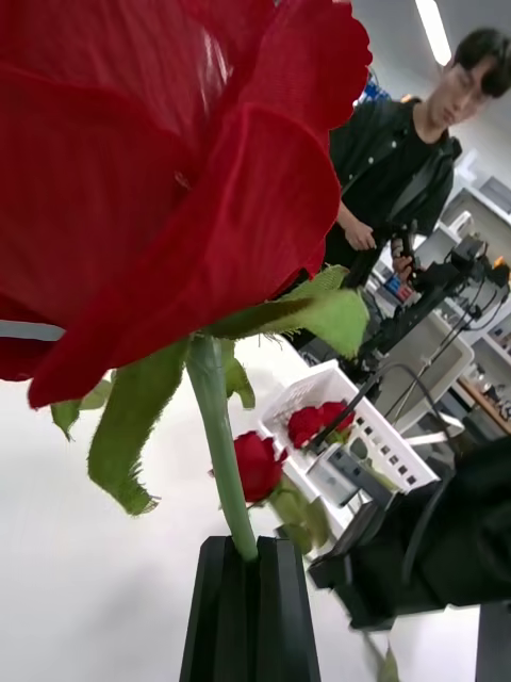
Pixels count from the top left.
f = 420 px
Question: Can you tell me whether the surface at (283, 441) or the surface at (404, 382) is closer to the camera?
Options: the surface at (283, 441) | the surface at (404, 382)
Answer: the surface at (283, 441)

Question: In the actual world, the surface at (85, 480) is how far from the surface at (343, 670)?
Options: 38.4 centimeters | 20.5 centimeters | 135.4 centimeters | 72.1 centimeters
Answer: 38.4 centimeters

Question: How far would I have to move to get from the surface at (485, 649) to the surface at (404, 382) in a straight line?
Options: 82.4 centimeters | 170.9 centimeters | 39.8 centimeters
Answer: 170.9 centimeters

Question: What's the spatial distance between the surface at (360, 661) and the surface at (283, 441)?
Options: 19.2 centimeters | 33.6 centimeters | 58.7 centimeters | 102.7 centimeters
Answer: 33.6 centimeters

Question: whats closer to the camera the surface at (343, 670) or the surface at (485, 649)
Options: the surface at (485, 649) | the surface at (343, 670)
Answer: the surface at (343, 670)

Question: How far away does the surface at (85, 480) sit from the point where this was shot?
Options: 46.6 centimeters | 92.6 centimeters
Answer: 46.6 centimeters

